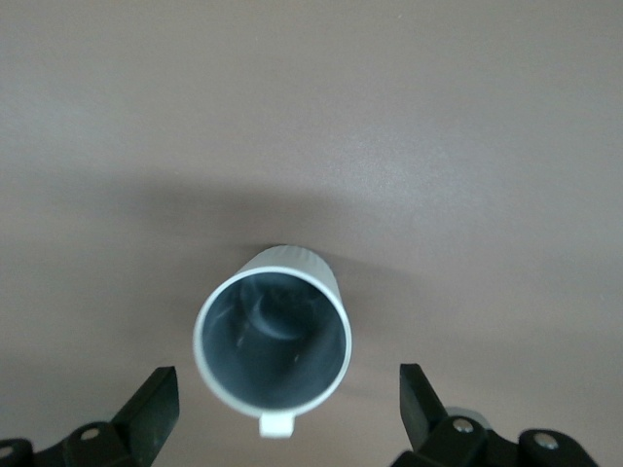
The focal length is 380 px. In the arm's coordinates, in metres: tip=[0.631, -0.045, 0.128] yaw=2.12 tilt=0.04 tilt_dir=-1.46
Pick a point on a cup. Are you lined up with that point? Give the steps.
Cup: pixel (274, 338)
Going straight down, the gripper lands at: (303, 301)
Gap right in the image ≈ -0.021 m
Gap up in the image ≈ -0.026 m
Image right, in the arm's axes = (cos(yaw), sin(yaw)) = (cos(2.12), sin(2.12)) = (-0.522, 0.853)
Image up, in the arm's axes = (-sin(yaw), cos(yaw)) = (-0.853, -0.522)
Move = gap right · image right + gap up · image up = -0.021 · (-0.522, 0.853) + (-0.026) · (-0.853, -0.522) = (0.033, -0.004) m
Target = tip + move = (0.631, -0.045) + (0.033, -0.004) = (0.664, -0.049) m
Length of the move = √(0.033² + (-0.004)²) = 0.033 m
Lined up (within 0.02 m)? 0.033 ≥ 0.02, so no
